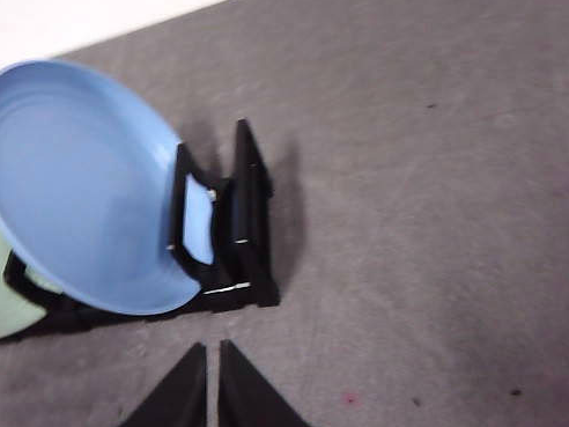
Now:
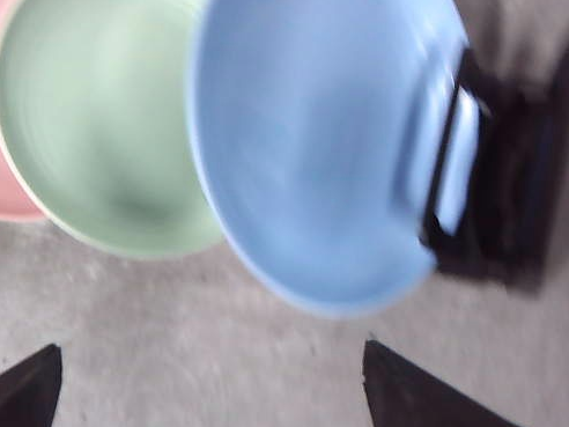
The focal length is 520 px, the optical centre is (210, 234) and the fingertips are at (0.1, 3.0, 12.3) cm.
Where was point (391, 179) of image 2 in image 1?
[158, 243]
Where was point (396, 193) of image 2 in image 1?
[163, 250]
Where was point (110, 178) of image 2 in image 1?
out of view
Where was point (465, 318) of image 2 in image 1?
[235, 336]
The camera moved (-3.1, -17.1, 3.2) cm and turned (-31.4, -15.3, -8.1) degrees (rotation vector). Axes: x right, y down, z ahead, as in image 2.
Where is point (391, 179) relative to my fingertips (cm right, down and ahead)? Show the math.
In image 1: (158, 243)
Lens distortion: small
With the camera's turn undone = (158, 243) rotated by (31.4, 15.3, 8.1) degrees = (327, -72)
Parallax in y = -72 - 179 = -251 px
Pixels from centre = -72 - 234 = -306 px
Depth = (focal length * move down - pixels from centre * move ahead) / parallax = (520 * (-17.1) - (-306) * 3.2) / (-251) = (-8892 - (-979.2)) / (-251) = -7912.8 / (-251) = 31.5 cm
Right of the camera = (x - centre x) * depth / focal length = (391 - 210) * 31.5 / 520 = 11.0 cm
Down from the camera = (y - centre y) * depth / focal length = (179 - 234) * 31.5 / 520 = -3.3 cm
Offset = (right, down, depth) - fingertips = (11.0, -3.3, 31.5) - (0.1, 3.0, 12.3) = (10.9, -6.3, 19.2) cm
Would the fingertips close on that exact spot? no
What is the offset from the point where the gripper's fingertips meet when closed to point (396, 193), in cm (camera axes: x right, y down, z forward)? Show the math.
In image 1: (163, 250)
Lens distortion: small
With the camera's turn undone = (163, 250) rotated by (31.4, 15.3, 8.1) degrees = (331, -62)
Parallax in y = -62 - 193 = -255 px
Pixels from centre = -62 - 234 = -296 px
Depth = (focal length * move down - pixels from centre * move ahead) / parallax = (520 * (-17.1) - (-296) * 3.2) / (-255) = (-8892 - (-947.2)) / (-255) = -7944.8 / (-255) = 31.2 cm
Right of the camera = (x - centre x) * depth / focal length = (396 - 210) * 31.2 / 520 = 11.2 cm
Down from the camera = (y - centre y) * depth / focal length = (193 - 234) * 31.2 / 520 = -2.5 cm
Offset = (right, down, depth) - fingertips = (11.2, -2.5, 31.2) - (0.1, 3.0, 12.3) = (11.1, -5.5, 18.9) cm
Would the fingertips close on that exact spot? no
